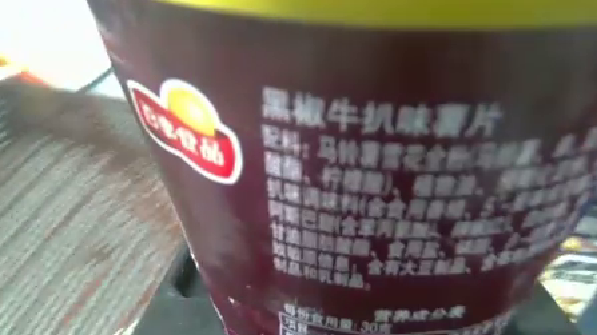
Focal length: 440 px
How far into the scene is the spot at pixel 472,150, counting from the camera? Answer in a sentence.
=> It's 3.6 centimeters away.
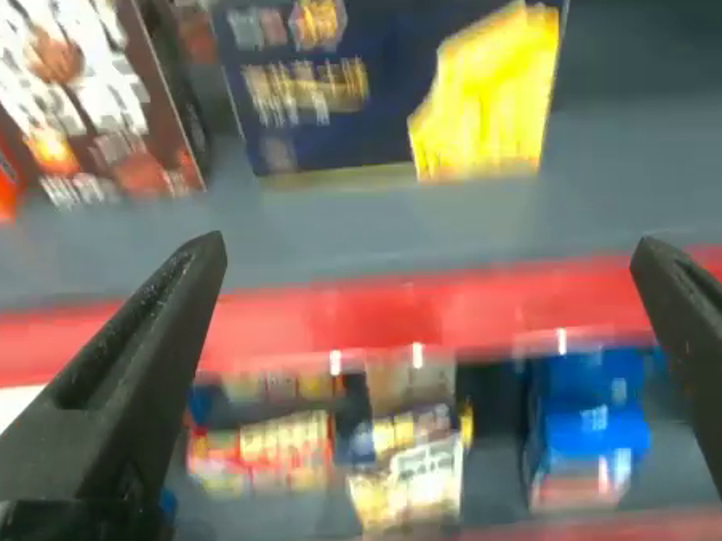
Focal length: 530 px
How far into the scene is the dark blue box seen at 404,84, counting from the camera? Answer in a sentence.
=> It's 25.3 centimeters away.
